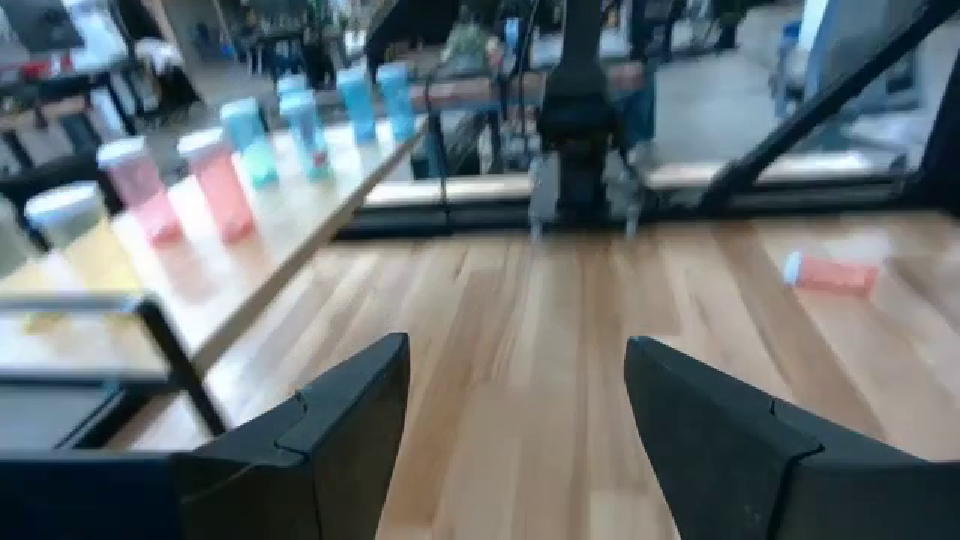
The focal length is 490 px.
Q1. Before grasping the white cap located at (122, 150), should you move the gripper right? (Y/N)
A1. N.

Q2. What lateral offset do the fingertips have to make up to be aligned with the pink-red medicine bottle located at (201, 147) in inches? Use signs: + is right.
A2. -6.8

Q3. wrist cam: the pink-red medicine bottle located at (201, 147) above or below the jaws' center line, how far
Use inches. Count down as positive.
A3. -1.1

Q4. wrist view, how much up or down to line the jaws with the white cap located at (122, 150) in inches? Count down as positive.
A4. -1.0

